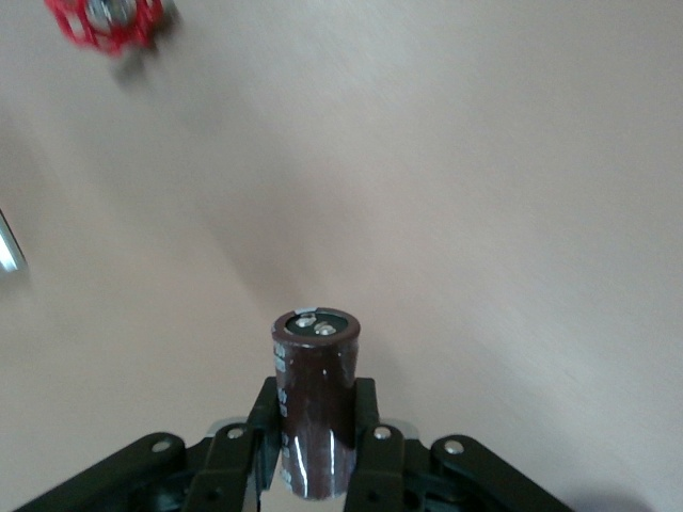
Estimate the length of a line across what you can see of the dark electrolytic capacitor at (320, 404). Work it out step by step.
Actual size ≈ 2.5 cm
Edge pixels: (280, 404), (353, 404)
Apparent size = 353 − 280 = 73 px
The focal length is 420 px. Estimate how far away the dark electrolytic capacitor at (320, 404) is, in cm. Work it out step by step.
Distance = focal length × actual size / apparent size = 420 × 2.5 / 73 = 14.4 cm
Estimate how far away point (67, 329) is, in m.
0.263
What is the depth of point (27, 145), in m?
0.244
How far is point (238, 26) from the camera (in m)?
0.219
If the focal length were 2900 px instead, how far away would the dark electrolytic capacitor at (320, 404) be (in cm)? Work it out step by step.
Distance = focal length × actual size / apparent size = 2900 × 2.5 / 73 = 99.3 cm
